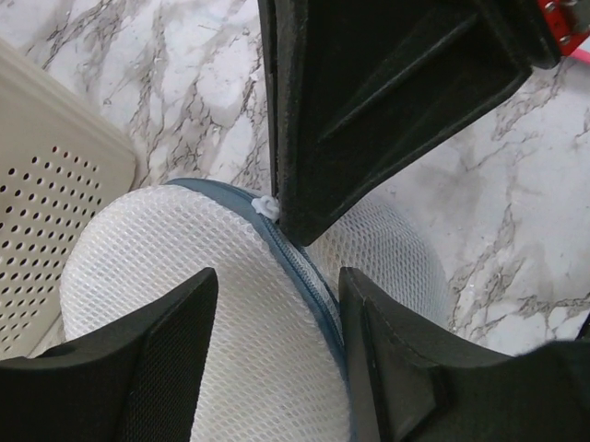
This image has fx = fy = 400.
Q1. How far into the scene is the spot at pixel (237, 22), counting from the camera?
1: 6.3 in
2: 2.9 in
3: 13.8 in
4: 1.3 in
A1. 3

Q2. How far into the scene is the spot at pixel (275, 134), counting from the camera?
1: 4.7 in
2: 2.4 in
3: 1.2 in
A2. 1

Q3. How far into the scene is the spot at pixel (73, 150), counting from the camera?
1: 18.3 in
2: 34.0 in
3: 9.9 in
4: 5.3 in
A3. 3

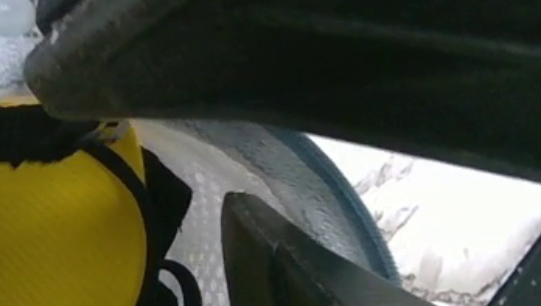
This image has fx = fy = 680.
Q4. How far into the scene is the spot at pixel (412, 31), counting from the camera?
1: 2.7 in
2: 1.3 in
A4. 1

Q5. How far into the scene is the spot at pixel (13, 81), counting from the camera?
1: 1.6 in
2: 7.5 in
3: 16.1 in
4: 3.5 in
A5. 4

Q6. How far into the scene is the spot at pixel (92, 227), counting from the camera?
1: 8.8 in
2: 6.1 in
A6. 2

